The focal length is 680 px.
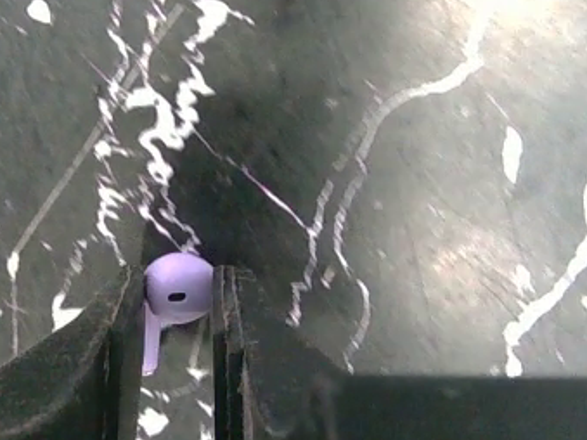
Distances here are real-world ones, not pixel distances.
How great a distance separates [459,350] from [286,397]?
3.64 inches

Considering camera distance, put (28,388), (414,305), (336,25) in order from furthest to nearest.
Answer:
(414,305) > (336,25) > (28,388)

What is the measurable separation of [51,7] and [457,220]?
97mm

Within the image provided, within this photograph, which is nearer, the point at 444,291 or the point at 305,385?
the point at 305,385

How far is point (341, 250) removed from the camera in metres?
0.153

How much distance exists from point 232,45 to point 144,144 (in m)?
0.029

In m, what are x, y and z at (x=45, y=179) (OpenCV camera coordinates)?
(-0.057, -0.009, 0.152)

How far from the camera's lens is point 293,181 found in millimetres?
148

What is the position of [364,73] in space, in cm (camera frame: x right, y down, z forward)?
(1.4, -3.0, 13.9)

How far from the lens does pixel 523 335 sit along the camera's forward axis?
158mm

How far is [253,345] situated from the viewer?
9.5 centimetres

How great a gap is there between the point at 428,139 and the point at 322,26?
0.032 meters

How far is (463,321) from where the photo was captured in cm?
15.8

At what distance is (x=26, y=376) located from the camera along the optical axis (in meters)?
0.080

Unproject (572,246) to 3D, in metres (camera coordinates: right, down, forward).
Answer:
(0.058, 0.006, 0.150)

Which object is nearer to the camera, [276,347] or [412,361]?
[276,347]

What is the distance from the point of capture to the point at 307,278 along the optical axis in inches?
6.15

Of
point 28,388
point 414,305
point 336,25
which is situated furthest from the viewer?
point 414,305

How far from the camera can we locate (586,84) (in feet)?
0.452

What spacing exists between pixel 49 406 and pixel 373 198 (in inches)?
3.63

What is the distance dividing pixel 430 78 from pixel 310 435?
11.1 cm

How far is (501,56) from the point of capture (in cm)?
13.7

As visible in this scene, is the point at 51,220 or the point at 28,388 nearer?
the point at 28,388
